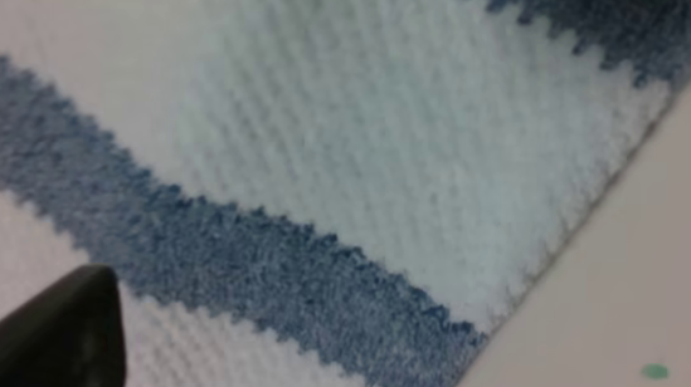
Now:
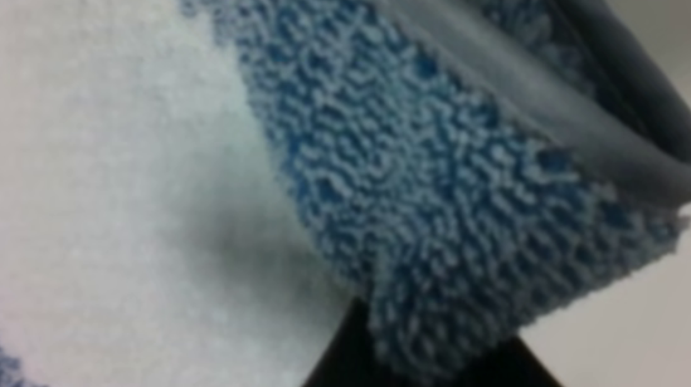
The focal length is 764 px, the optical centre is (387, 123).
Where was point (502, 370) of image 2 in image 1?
on the gripper
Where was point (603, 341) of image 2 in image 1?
out of view
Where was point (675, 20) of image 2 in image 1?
out of view
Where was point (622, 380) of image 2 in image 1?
out of view
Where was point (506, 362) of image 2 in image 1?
on the gripper
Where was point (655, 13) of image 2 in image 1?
out of view
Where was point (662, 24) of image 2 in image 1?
out of view
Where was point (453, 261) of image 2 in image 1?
moved
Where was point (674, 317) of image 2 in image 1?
out of view
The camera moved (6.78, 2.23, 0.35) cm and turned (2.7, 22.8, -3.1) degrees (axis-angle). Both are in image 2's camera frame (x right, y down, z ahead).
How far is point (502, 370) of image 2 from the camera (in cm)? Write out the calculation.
In image 1: it moves with the camera, so can't triangulate
Depth by eye ≈ 8.5 cm
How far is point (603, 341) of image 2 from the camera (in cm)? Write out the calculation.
In image 1: out of view, so can't triangulate
Depth by eye ≈ 29.8 cm
